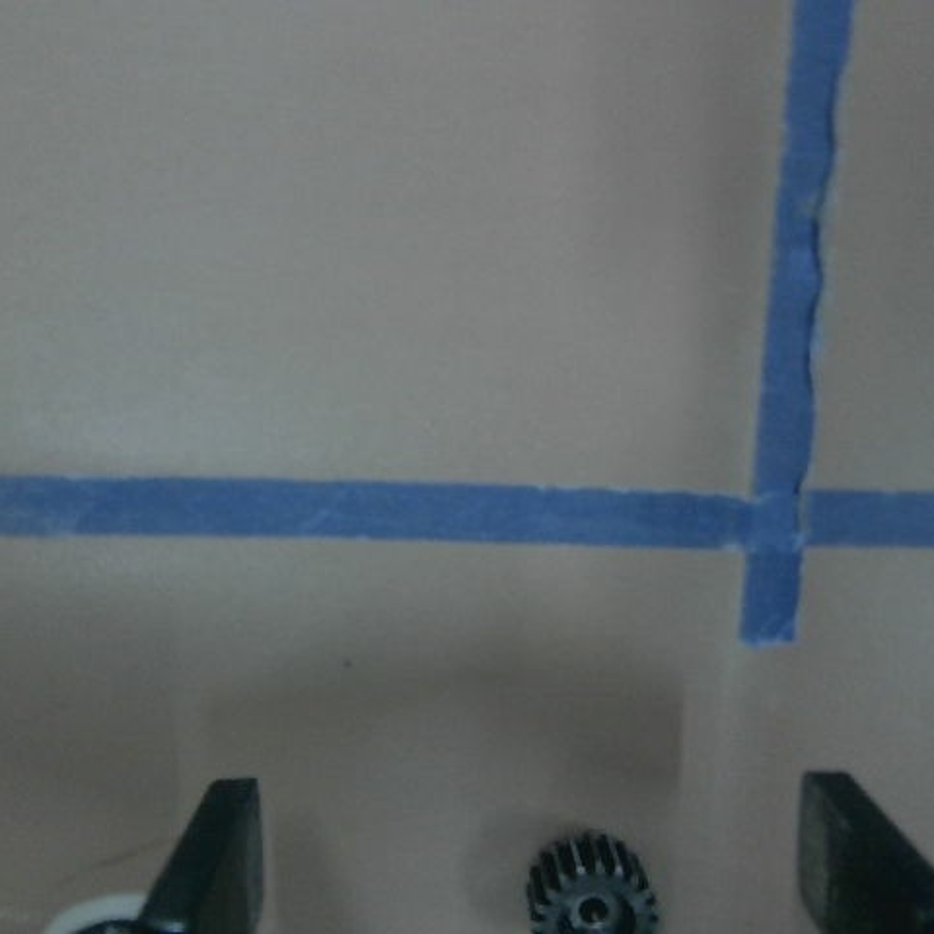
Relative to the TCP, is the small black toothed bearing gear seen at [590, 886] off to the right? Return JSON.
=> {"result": true}
